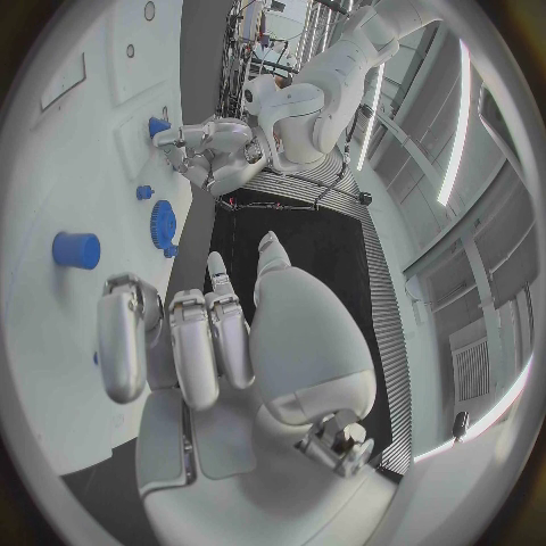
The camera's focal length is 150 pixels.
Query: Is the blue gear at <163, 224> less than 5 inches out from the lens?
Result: no
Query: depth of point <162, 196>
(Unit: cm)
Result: 19.8
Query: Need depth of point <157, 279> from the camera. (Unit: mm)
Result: 209
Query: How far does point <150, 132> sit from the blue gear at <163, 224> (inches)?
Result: 4.1
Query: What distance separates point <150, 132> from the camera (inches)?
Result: 4.9
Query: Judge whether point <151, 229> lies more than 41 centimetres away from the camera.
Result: no
